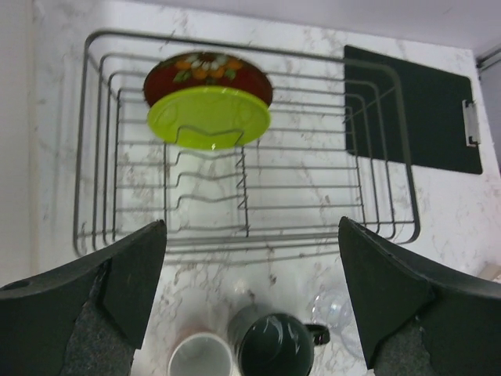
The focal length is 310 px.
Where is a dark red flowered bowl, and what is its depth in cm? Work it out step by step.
Location: (192, 70)
Edges: (145, 79), (266, 78)
Size in the image = √((266 − 145)² + (79 − 78)²) = 121 px
Real size ≈ 13.6 cm
Distance from the camera = focal length × real size ÷ size in the image = 310 × 13.6 ÷ 121 = 34.8 cm
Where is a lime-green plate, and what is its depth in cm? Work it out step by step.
Location: (207, 117)
Edges: (147, 117), (270, 117)
Size in the image = 270 − 147 = 123 px
Real size ≈ 14.5 cm
Distance from the camera = focal length × real size ÷ size in the image = 310 × 14.5 ÷ 123 = 36.5 cm
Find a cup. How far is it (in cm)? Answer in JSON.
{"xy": [272, 344], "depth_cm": 42.0}
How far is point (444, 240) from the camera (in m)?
0.547
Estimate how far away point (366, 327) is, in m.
0.112
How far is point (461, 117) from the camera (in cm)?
61.8
